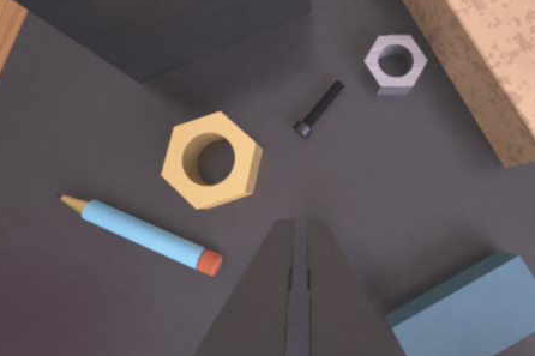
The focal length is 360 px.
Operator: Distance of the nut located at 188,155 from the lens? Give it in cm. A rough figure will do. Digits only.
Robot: 17
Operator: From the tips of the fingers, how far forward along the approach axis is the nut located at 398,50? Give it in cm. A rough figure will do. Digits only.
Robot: 10
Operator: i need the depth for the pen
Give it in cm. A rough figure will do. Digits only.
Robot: 17
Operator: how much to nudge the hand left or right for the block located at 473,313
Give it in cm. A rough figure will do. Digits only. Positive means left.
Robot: -7
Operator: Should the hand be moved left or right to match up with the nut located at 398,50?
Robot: right
